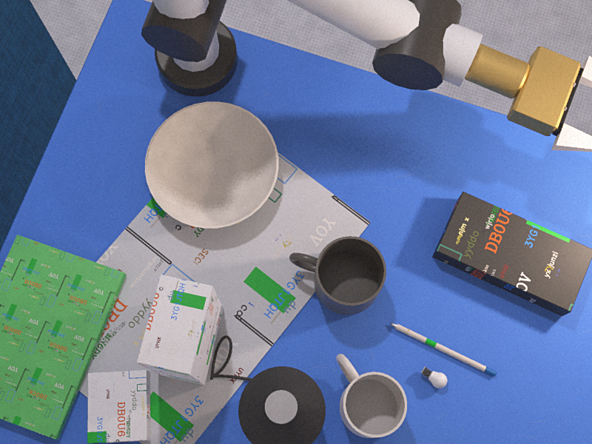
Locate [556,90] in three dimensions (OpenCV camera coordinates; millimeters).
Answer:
(307, -155, 988)

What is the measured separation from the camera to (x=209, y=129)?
1.153 m

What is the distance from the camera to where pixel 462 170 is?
3.789 ft

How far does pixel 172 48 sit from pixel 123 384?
427 mm

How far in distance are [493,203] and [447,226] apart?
92 mm

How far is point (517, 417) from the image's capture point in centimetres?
106.9

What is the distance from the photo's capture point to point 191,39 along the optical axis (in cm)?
102.1

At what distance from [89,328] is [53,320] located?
4.8 cm

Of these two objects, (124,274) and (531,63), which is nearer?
(531,63)

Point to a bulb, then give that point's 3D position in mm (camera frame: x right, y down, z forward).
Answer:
(435, 377), at (177, 198, 1064)

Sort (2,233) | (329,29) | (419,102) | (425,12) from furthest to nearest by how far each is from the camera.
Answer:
(329,29), (2,233), (419,102), (425,12)

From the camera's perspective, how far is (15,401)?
1054mm

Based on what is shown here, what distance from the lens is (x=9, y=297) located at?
1.088 meters

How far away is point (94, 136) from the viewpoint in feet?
3.821

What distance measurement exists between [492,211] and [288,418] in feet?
1.541

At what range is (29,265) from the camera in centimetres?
109.9

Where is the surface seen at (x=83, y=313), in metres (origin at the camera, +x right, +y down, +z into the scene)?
(-0.275, 0.118, 1.083)

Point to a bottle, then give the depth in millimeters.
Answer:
(282, 408), 767 millimeters

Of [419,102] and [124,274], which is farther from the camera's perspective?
[419,102]
